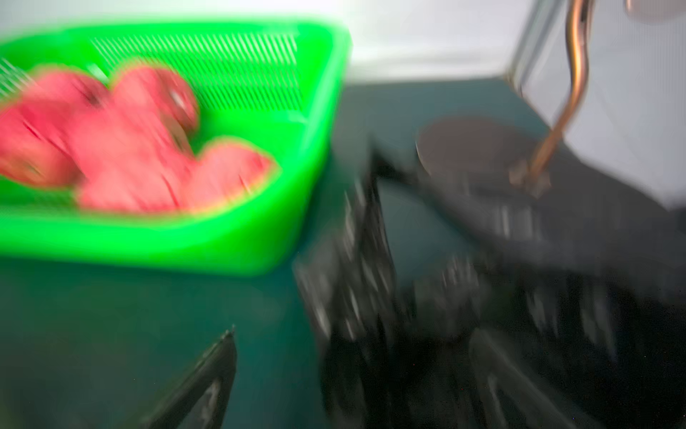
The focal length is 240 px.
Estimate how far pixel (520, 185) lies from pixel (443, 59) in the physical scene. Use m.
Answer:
Approx. 0.252m.
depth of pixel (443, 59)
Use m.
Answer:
Approx. 0.376m.
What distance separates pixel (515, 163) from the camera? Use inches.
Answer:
Approx. 9.4in.
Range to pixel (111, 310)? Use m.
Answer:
Approx. 0.177m.
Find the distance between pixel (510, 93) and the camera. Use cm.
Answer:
Approx. 35.4cm.
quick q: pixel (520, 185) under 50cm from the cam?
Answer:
Yes.
